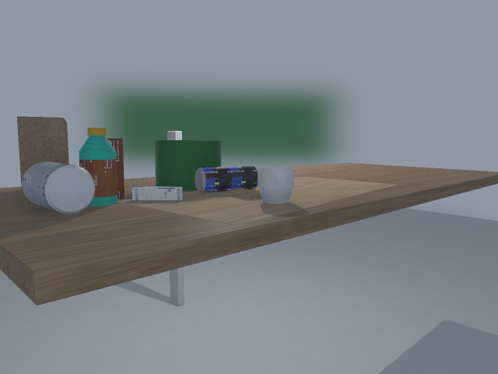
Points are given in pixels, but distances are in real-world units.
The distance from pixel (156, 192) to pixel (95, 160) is 0.123 meters.
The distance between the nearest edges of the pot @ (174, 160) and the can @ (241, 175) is 0.013 meters.
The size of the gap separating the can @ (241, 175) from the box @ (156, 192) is 0.072 meters.
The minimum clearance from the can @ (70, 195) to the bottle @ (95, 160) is 0.007 meters.
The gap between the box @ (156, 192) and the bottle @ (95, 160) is 0.027 meters.
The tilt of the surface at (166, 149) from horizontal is 90 deg.
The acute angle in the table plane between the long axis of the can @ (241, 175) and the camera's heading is 61 deg.
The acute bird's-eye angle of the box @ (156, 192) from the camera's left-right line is 3 deg.
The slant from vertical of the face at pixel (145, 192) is 0 deg.
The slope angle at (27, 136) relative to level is 90 deg.
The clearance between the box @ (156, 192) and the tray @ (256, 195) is 0.099 meters.
